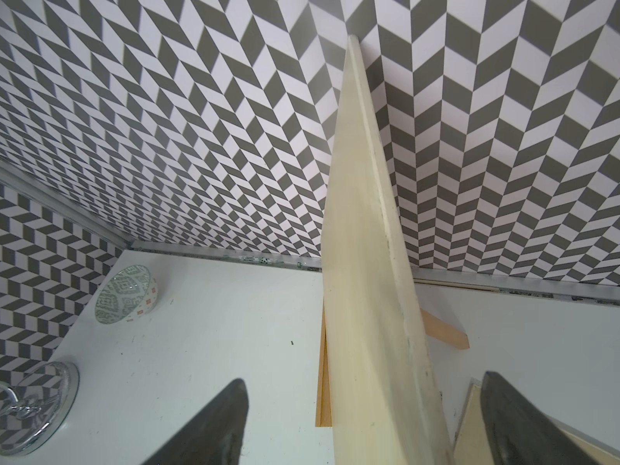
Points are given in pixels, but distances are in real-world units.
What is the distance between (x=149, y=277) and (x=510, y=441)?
2.213ft

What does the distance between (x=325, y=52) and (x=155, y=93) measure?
20.8 centimetres

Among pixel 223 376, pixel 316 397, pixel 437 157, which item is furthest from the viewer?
pixel 223 376

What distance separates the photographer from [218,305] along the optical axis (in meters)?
0.550

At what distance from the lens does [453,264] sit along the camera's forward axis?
16.52 inches

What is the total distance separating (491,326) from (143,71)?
1.782ft

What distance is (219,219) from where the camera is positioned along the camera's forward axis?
0.530m

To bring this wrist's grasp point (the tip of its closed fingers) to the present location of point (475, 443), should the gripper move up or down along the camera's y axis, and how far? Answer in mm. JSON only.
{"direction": "down", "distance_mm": 200}

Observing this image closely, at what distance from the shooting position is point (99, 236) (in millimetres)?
727

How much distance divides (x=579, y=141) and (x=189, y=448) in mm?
330

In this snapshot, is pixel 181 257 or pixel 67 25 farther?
pixel 181 257

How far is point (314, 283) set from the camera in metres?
0.504

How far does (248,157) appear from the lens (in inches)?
14.31

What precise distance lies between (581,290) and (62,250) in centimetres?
103.3

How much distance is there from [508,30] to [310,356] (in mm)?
439

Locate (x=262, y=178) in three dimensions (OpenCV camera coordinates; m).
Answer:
(-0.065, -0.073, 0.389)

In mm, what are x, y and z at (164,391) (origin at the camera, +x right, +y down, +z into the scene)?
(-253, 262, 485)

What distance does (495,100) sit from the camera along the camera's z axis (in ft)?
0.670

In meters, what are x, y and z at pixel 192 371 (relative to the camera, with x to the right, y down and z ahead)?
(-0.208, 0.234, 0.490)

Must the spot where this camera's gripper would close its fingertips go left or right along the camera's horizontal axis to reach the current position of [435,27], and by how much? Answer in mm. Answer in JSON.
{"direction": "right", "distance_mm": 78}

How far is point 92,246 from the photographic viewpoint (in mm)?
717

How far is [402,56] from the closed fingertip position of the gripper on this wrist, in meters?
0.223

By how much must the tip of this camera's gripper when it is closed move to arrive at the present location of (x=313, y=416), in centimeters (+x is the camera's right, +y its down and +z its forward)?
(-0.5, 20.4, 29.1)

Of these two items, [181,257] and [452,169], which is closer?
[452,169]

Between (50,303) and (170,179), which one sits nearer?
(170,179)

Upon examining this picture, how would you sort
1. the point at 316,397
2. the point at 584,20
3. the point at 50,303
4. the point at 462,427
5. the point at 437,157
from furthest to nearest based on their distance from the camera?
the point at 50,303 → the point at 316,397 → the point at 462,427 → the point at 437,157 → the point at 584,20

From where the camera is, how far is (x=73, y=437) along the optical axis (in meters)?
0.498
